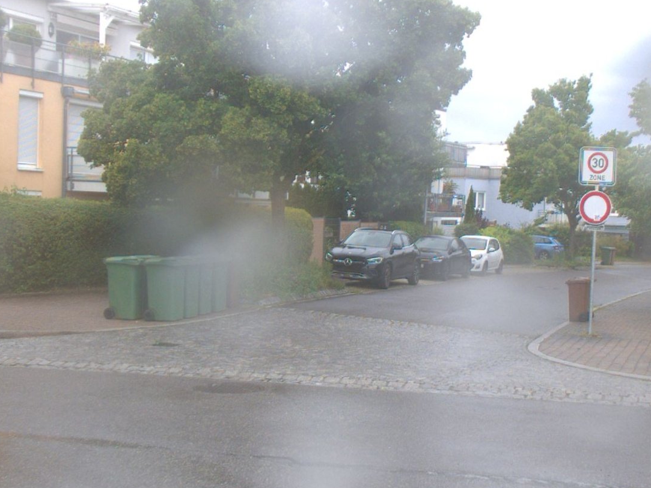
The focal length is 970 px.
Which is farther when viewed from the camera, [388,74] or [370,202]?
[370,202]

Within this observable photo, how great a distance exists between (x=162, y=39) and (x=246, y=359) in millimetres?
9113

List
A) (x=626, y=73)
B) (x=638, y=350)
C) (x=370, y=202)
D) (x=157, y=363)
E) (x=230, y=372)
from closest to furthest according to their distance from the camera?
(x=230, y=372)
(x=157, y=363)
(x=638, y=350)
(x=626, y=73)
(x=370, y=202)

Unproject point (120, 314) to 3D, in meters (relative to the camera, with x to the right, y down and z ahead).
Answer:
(-3.65, 1.18, 17.26)

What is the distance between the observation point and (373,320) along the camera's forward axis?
745 inches

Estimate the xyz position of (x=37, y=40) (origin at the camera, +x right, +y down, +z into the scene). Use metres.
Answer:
(-8.32, -5.60, 28.20)

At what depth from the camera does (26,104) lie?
92.3ft

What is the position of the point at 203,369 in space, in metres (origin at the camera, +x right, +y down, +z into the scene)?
(-1.47, 1.44, 11.66)

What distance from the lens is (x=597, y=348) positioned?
52.3ft

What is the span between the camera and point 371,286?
90.0 feet

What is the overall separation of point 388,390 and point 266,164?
9803 mm

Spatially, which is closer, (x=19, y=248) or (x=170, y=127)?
(x=170, y=127)

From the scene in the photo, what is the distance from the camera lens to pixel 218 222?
84.9 feet

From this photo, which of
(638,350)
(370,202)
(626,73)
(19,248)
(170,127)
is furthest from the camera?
(370,202)

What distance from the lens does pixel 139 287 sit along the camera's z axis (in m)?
17.3

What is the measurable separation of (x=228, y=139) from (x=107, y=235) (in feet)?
14.8

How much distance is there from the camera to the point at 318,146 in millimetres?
23392

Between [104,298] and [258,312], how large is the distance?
385cm

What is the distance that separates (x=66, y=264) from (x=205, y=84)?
500cm

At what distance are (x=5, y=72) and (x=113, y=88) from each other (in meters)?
7.30

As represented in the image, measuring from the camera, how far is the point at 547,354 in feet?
49.2

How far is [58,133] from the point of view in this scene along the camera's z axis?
29097 mm

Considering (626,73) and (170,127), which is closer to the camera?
(626,73)
